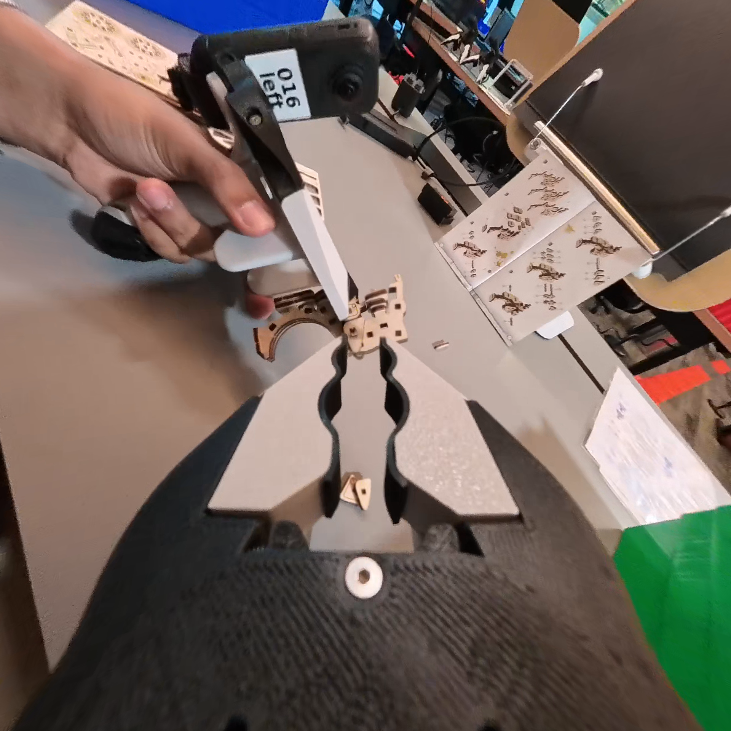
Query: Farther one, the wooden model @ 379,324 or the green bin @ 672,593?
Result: The green bin.
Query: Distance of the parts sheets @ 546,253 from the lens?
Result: 0.369 m.
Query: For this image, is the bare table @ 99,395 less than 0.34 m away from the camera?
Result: Yes.
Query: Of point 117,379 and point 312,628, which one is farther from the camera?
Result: Point 117,379.
